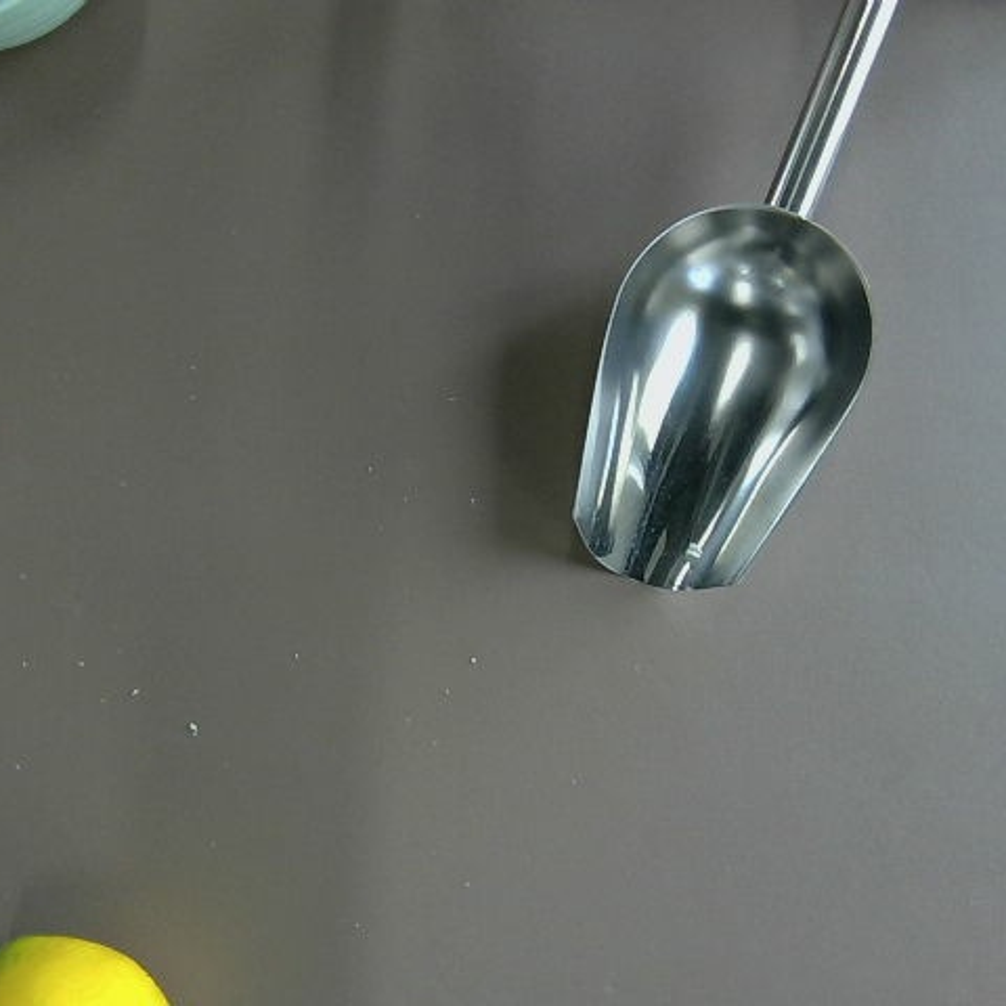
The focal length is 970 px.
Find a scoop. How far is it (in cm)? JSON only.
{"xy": [738, 334], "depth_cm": 38.6}
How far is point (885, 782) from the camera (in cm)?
39.1
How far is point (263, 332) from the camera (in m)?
0.398
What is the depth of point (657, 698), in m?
0.391
